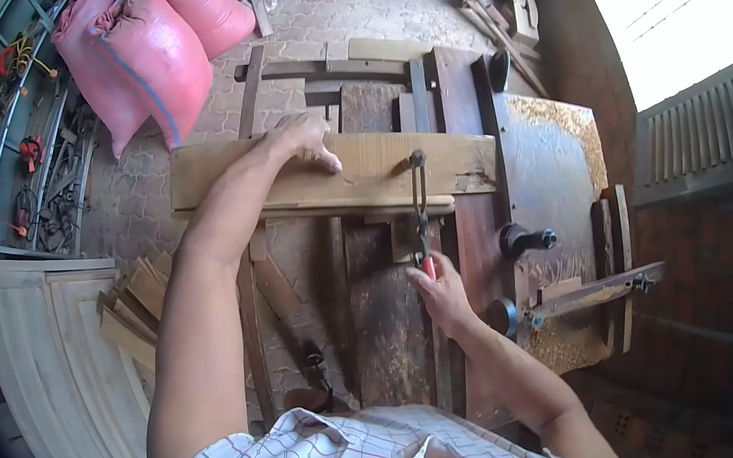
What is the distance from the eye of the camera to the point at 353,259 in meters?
0.598

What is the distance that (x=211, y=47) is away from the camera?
119.4 centimetres

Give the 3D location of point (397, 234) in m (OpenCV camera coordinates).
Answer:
(0.061, 0.011, 0.593)

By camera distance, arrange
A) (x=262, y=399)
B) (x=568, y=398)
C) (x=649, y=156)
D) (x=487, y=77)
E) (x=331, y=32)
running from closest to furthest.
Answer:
1. (x=568, y=398)
2. (x=262, y=399)
3. (x=487, y=77)
4. (x=649, y=156)
5. (x=331, y=32)

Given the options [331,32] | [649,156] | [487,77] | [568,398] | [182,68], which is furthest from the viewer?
[331,32]

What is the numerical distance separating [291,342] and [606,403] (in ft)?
4.779

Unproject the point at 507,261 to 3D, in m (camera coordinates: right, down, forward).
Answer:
(0.301, 0.074, 0.598)

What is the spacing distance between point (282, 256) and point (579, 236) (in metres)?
1.145

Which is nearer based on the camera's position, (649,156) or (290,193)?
(290,193)

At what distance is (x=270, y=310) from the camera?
4.247ft

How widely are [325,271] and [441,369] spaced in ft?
2.735

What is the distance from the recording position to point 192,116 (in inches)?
47.28

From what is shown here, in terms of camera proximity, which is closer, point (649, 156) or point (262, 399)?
point (262, 399)

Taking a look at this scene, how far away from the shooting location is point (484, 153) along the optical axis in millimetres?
596

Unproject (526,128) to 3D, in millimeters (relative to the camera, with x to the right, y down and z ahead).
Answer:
(401, -255, 657)

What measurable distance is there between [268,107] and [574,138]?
1345 mm

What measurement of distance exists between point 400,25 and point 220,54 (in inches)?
42.60

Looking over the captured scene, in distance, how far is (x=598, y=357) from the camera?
0.606m

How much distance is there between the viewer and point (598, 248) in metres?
0.643

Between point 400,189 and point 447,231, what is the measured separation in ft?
0.439

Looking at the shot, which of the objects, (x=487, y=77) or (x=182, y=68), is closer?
(x=487, y=77)

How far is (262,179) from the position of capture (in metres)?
0.384

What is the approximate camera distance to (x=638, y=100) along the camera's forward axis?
0.857 meters
